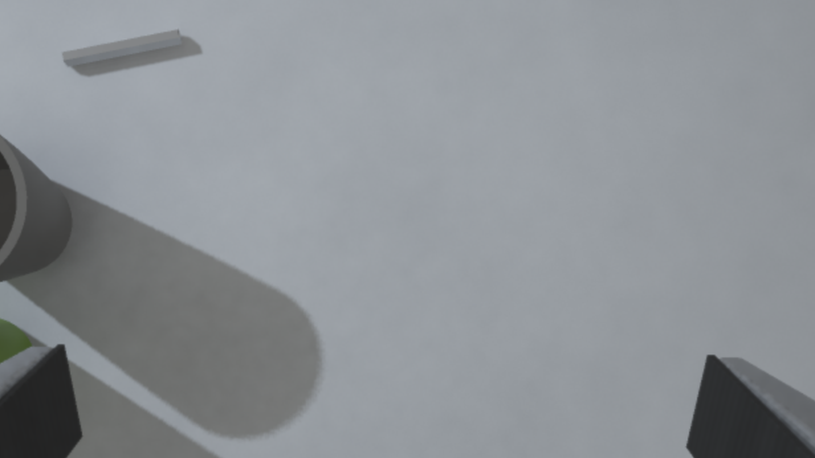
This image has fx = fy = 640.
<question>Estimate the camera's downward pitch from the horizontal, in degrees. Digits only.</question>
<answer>80</answer>
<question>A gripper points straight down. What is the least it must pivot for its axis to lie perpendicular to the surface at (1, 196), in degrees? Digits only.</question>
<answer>0</answer>
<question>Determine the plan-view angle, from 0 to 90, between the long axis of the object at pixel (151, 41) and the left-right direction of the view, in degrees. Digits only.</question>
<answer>14</answer>
